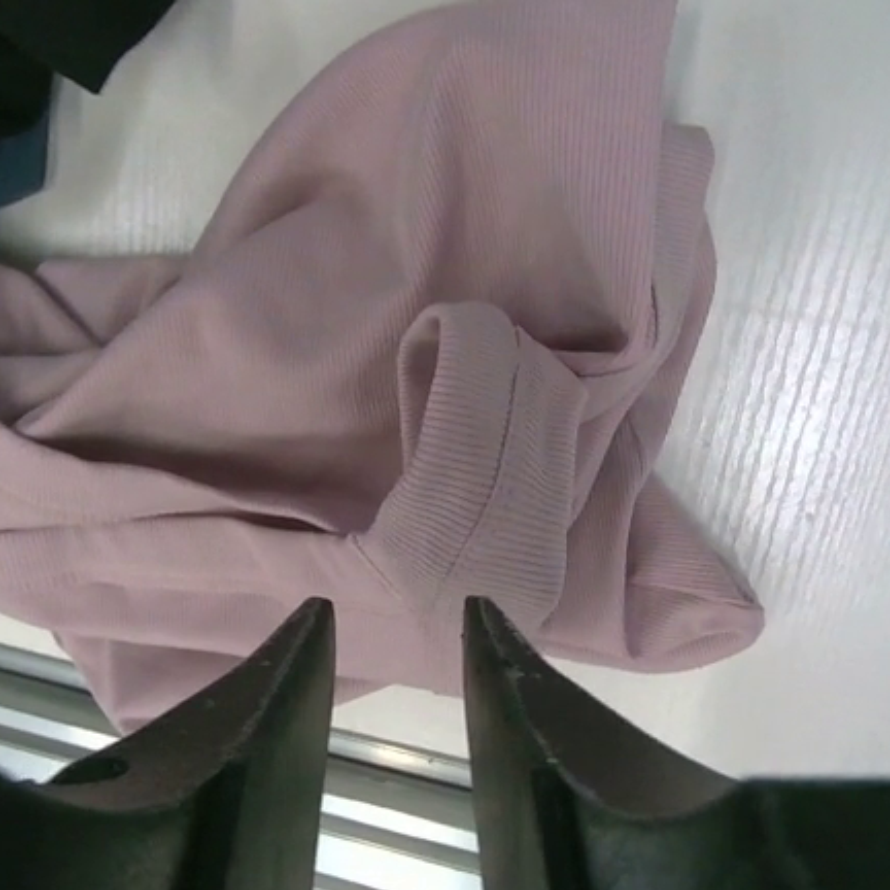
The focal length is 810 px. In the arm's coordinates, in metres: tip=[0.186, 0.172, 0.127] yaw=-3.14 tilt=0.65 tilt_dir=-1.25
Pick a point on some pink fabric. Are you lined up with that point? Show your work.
Pink fabric: pixel (493, 139)
Going straight down, the gripper lands at: (424, 570)
Error right in the picture ≈ 0.005 m
Error up in the picture ≈ 0.091 m
Picture right, in the arm's axes = (cos(yaw), sin(yaw)) = (cos(-3.14), sin(-3.14)) = (-1.000, -0.002)
Picture up, in the arm's axes = (-sin(yaw), cos(yaw)) = (0.002, -1.000)
Move = error right × picture right + error up × picture up = 0.005 × (-1.000, -0.002) + 0.091 × (0.002, -1.000) = (-0.005, -0.091) m
New position = tip + move = (0.186, 0.172) + (-0.005, -0.091) = (0.181, 0.081) m
Length of the move = √((-0.005)² + (-0.091)²) = 0.091 m
Lined up (within 0.02 m)? 0.091 ≥ 0.02, so no
